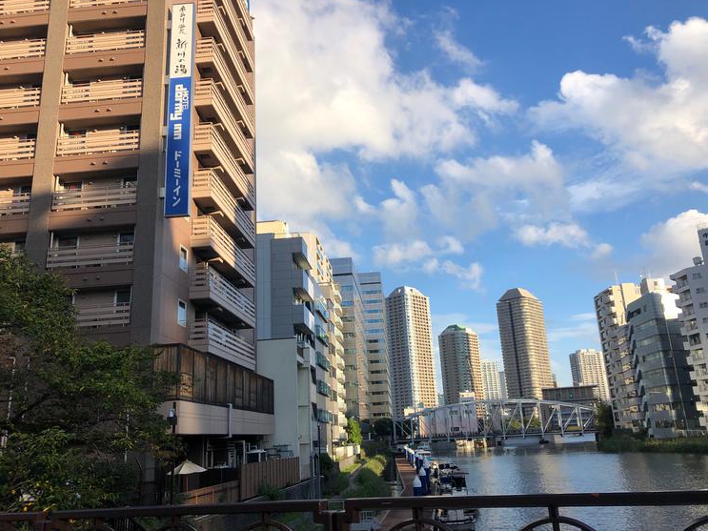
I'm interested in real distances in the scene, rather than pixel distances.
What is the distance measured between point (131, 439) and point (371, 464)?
50822 mm

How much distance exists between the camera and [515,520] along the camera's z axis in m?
32.6

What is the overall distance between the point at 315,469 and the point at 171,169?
25305mm

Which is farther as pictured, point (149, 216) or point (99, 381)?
point (149, 216)

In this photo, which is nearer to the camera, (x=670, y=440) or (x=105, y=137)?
(x=105, y=137)

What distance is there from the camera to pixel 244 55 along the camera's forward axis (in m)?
39.7

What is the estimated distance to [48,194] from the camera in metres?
27.0

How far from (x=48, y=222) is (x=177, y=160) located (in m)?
6.62

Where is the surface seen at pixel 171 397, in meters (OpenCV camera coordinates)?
(-7.05, 5.09, 22.46)

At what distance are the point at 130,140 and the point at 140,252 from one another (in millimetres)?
6110

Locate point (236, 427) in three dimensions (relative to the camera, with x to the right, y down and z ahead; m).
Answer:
(-5.89, 8.14, 29.15)

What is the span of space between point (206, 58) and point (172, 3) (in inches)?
125

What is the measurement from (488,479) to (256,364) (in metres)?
31.6

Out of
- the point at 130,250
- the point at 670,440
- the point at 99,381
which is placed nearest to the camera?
the point at 99,381

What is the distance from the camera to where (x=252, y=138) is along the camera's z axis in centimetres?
4008

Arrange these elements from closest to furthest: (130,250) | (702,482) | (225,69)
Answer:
(130,250) → (225,69) → (702,482)

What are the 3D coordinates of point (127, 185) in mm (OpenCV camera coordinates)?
(-10787, -3806, 27512)

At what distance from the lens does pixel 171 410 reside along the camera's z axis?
2062cm

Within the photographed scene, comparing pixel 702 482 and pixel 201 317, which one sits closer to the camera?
pixel 201 317

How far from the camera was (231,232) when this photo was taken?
34.4 metres

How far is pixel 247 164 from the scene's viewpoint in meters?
36.9

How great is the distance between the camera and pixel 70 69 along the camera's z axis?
29.1 m

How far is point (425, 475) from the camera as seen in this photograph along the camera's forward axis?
122ft
